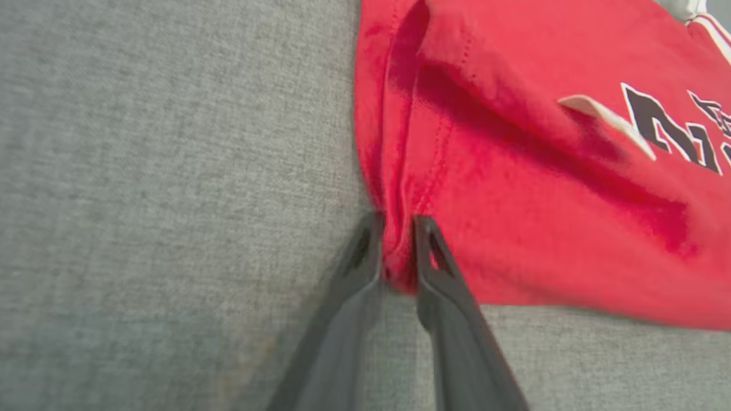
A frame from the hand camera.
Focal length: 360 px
Of pixel column 309, row 29 and pixel column 86, row 161, the one with the larger depth is pixel column 309, row 29.
The distance from the camera to pixel column 302, row 151 is 10.0cm.
The vector from pixel column 60, row 252 to pixel column 309, row 29 has a length of 8.8cm.
The estimated depth of pixel column 122, row 305 from the camera is 7.6cm.
In camera coordinates, pixel column 304, row 267 has a depth of 9.1cm.
The distance between the lens and pixel column 63, row 177 is 7.9cm.
The z-distance from the camera to pixel column 60, row 252 is 7.5cm.
distance from pixel column 304, row 267 to pixel column 122, row 305 is roughly 3.9cm
